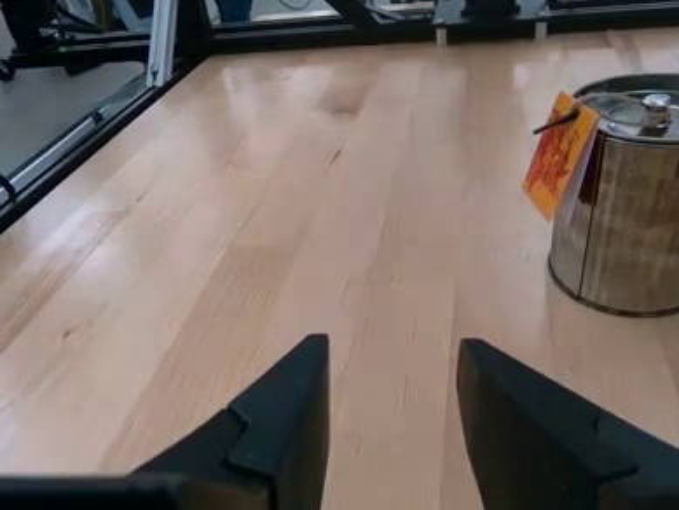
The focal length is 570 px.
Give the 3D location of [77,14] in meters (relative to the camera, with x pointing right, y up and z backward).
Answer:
(-0.358, 0.328, -0.789)

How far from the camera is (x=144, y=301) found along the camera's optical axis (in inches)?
12.89

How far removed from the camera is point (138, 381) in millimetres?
275

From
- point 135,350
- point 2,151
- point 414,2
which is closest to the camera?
point 135,350

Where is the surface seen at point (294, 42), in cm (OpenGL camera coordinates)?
(-5.5, 25.9, -70.4)

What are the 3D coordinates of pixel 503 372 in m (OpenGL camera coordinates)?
(0.026, -0.018, -0.088)

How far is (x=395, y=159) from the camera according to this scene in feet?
1.41

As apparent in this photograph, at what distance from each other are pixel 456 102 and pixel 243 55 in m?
0.32

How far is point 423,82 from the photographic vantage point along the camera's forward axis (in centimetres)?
55.4

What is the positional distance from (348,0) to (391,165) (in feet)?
1.09

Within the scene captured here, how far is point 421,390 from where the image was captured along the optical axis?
248 mm

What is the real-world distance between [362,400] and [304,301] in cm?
7.8

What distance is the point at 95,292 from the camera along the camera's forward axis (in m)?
0.34

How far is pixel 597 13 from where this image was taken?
0.61 m

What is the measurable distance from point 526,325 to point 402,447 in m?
0.09

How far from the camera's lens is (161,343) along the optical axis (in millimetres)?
295

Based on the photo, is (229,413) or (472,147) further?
(472,147)

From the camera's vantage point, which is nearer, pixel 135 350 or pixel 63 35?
pixel 135 350

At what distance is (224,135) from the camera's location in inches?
20.10

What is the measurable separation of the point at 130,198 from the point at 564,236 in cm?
31.3

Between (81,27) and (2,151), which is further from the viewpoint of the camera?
(81,27)

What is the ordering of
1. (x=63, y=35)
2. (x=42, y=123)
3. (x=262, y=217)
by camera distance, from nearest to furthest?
(x=262, y=217)
(x=42, y=123)
(x=63, y=35)

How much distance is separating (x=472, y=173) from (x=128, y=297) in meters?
0.24
